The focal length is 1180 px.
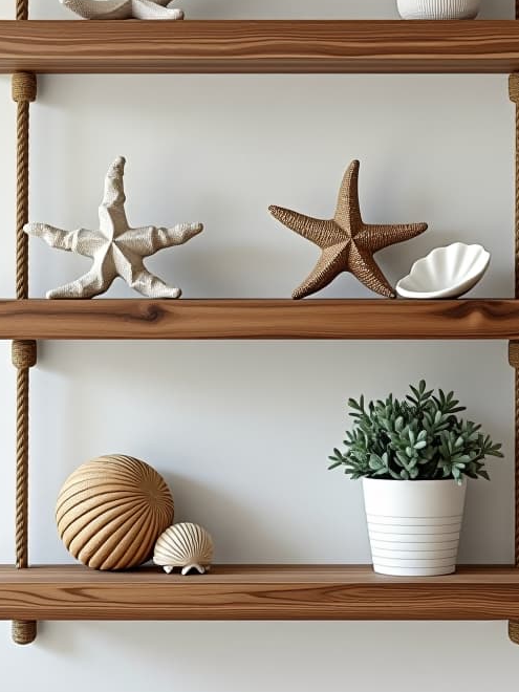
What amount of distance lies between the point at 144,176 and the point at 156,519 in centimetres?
42

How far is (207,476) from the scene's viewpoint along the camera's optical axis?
58.3 inches

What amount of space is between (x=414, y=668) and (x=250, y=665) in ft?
0.67

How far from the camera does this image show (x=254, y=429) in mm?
1475

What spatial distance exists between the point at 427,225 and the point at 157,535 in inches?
19.0

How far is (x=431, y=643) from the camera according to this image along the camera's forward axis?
1480mm

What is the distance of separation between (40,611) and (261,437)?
334 millimetres

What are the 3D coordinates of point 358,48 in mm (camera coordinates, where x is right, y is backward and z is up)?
(112, -1315, 336)

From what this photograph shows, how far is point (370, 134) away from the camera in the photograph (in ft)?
4.78

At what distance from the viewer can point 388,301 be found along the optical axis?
1327mm

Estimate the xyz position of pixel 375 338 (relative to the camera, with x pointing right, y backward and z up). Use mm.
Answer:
(131, -1332, 9)

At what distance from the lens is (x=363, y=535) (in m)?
1.48

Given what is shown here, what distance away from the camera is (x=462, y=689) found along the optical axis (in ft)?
4.85

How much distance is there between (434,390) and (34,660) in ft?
1.96

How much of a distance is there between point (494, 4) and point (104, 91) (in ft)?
1.64

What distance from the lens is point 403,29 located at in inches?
51.7

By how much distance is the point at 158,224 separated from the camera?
1.47m

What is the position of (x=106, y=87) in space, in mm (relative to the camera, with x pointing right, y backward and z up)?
(-192, -1465, 324)
